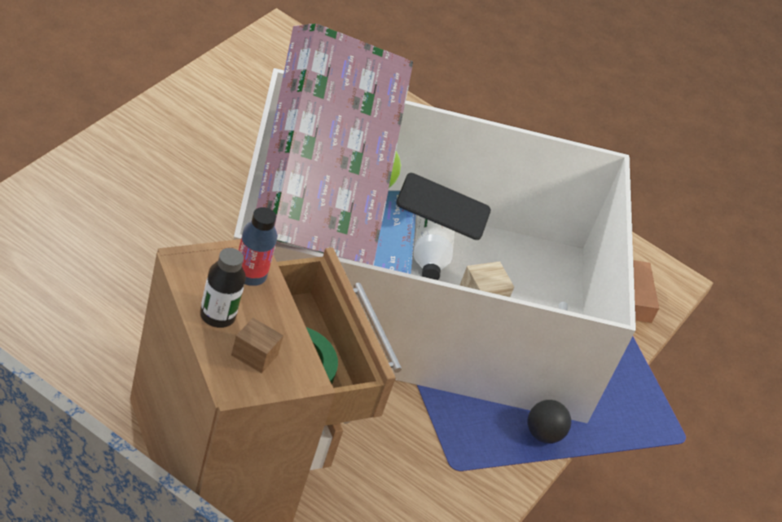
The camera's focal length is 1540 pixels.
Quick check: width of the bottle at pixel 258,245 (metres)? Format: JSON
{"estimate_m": 0.04}

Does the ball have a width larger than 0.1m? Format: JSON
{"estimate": false}

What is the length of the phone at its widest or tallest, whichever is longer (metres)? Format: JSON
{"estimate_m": 0.14}

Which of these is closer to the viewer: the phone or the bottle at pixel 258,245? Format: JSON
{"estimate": "bottle"}

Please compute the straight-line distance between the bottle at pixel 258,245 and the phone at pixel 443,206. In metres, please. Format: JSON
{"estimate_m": 0.52}

